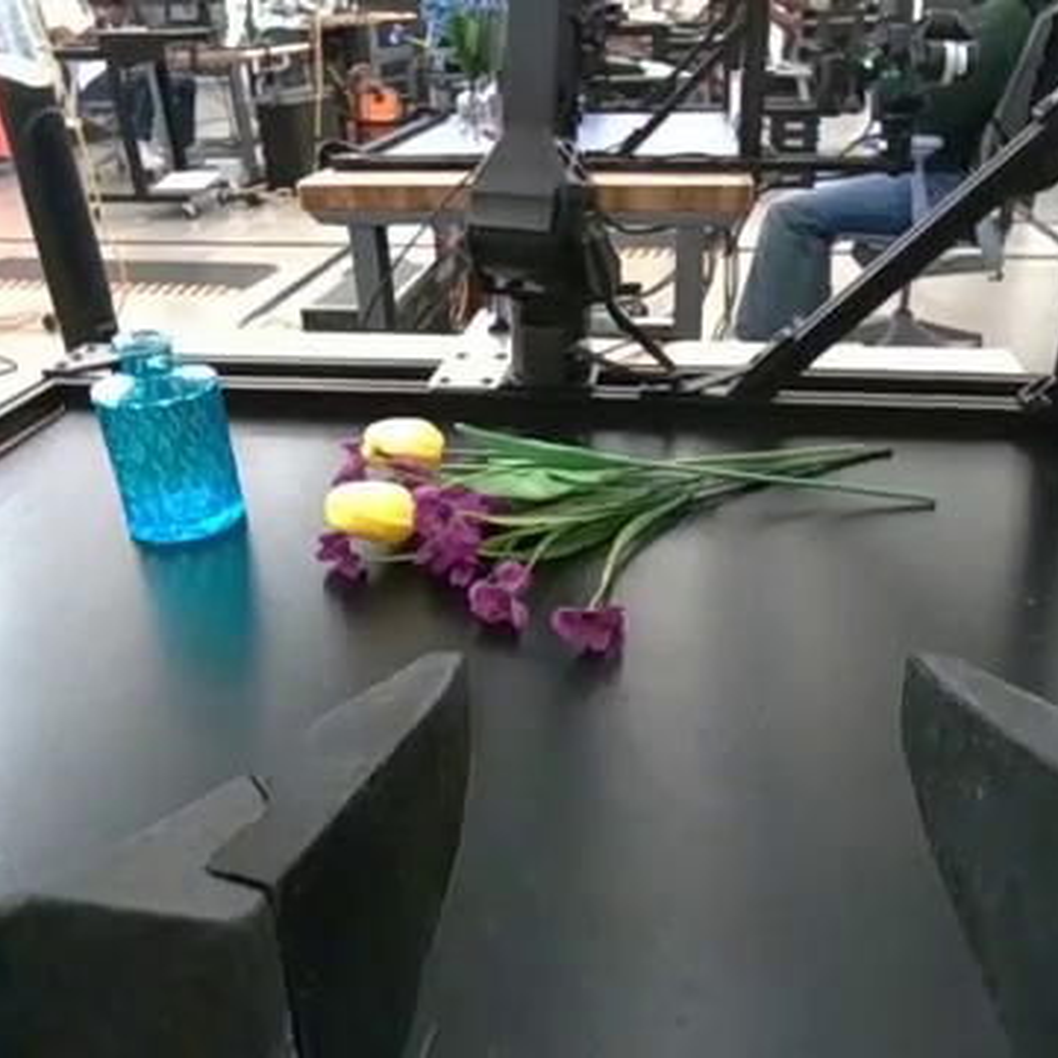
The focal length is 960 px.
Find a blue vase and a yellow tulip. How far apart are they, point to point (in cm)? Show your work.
Blue vase: pixel (157, 398), depth ~ 49.8 cm
Yellow tulip: pixel (365, 504), depth ~ 48.8 cm
Offset in the image plane ~ 12.6 cm
Depth offset = 49.8 - 48.8 = 1.0 cm
Total distance = sqrt(offset in the image plane**2 + depth offset**2) = sqrt(12.6**2 + 1.0**2) = 12.6 cm
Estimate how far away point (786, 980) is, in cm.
28.9
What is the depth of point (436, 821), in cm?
8.9
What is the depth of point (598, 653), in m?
0.432
